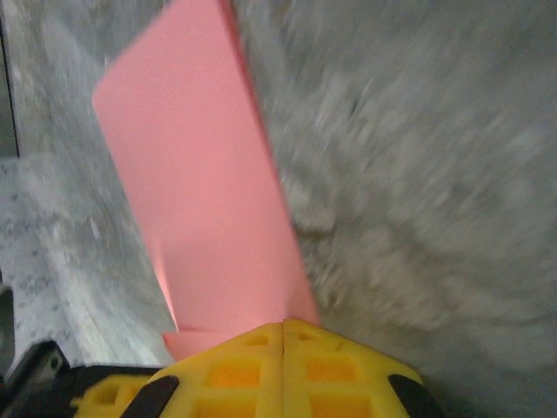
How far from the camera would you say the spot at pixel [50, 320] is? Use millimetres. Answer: 665 mm.
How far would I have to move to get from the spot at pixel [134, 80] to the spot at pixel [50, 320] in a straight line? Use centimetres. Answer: 72.4 cm.
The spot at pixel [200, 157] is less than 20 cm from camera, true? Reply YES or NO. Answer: YES.
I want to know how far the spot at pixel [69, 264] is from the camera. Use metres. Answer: 0.410 m.
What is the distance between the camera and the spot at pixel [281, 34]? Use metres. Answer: 0.067 m.
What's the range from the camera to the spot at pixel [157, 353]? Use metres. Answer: 0.214 m.
